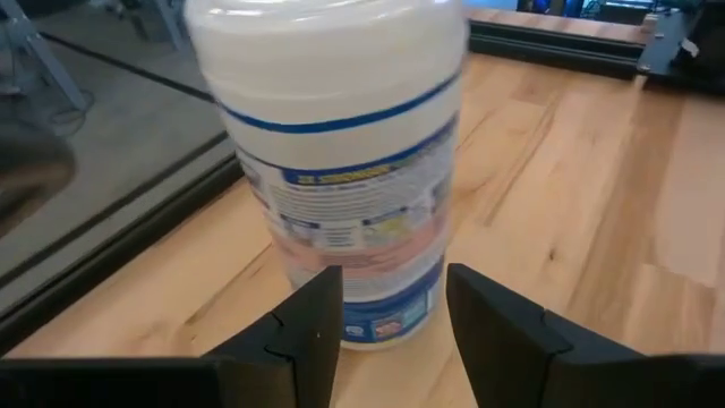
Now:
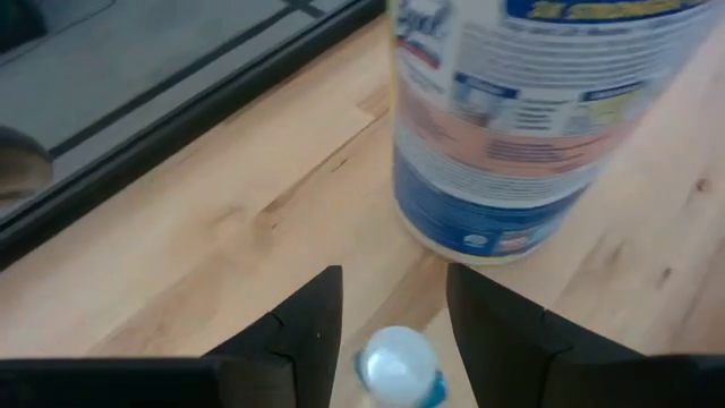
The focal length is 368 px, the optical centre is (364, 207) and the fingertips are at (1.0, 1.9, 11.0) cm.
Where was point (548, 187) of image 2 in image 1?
[382, 283]
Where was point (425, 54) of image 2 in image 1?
[261, 202]
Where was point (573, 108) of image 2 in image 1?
[362, 230]
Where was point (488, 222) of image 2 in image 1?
[354, 315]
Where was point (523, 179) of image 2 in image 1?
[359, 280]
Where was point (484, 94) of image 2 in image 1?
[299, 227]
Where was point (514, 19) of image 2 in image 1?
[292, 184]
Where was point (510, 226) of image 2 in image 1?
[373, 315]
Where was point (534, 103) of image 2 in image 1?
[333, 230]
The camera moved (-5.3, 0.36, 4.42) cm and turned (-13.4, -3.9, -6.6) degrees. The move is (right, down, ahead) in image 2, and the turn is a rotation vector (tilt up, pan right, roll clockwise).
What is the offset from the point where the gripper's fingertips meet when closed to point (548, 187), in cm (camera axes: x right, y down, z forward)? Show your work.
Match in image 1: (382, 283)
Lens distortion: small
With the camera's turn undone = (382, 283) rotated by (13.4, 3.9, 6.6) degrees = (403, 199)
Shift in x = 403 - 548 = -145 px
Pixels from centre = 403 - 364 = 39 px
Depth = (focal length × move right - pixels from centre × move ahead) / shift = (368 × (-5.3) - 39 × 4.42) / (-145) = (-1950.4 - 172.38) / (-145) = -2122.78 / (-145) = 14.6 cm
Right of the camera = (x - centre x) × depth / focal length = (548 - 364) × 14.6 / 368 = 7.3 cm
Down from the camera = (y - centre y) × depth / focal length = (187 - 207) × 14.6 / 368 = -0.8 cm
From the fingertips = (right, down, depth) - fingertips = (7.3, -0.8, 14.6) - (1.0, 1.9, 11.0) = (6.3, -2.7, 3.6) cm
Is that point where the fingertips would close? no
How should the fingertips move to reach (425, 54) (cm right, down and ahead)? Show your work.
Match in image 1: (261, 202)
Lens distortion: small
With the camera's turn undone = (261, 202) rotated by (13.4, 3.9, 6.6) degrees = (291, 104)
Shift in x = 291 - 425 = -134 px
Pixels from centre = 291 - 364 = -73 px
Depth = (focal length × move right - pixels from centre × move ahead) / shift = (368 × (-5.3) - (-73) × 4.42) / (-134) = (-1950.4 - (-322.66)) / (-134) = -1627.74 / (-134) = 12.1 cm
Right of the camera = (x - centre x) × depth / focal length = (425 - 364) × 12.1 / 368 = 2.0 cm
Down from the camera = (y - centre y) × depth / focal length = (54 - 207) × 12.1 / 368 = -5.0 cm
From the fingertips = (right, down, depth) - fingertips = (2.0, -5.0, 12.1) - (1.0, 1.9, 11.0) = (1.0, -6.9, 1.1) cm
Is that point where the fingertips would close? no
